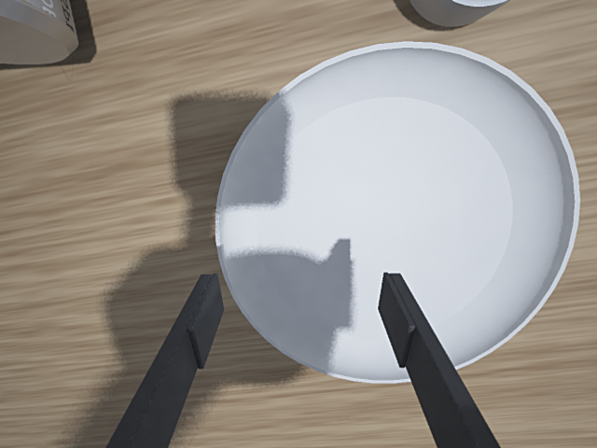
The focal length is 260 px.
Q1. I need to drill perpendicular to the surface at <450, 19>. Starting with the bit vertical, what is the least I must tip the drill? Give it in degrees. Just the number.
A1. 84

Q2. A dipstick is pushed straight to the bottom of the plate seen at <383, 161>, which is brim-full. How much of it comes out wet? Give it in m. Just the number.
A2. 0.014

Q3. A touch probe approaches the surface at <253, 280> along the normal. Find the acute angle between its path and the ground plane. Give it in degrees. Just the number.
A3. 56

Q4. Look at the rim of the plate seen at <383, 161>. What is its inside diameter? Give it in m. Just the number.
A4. 0.146

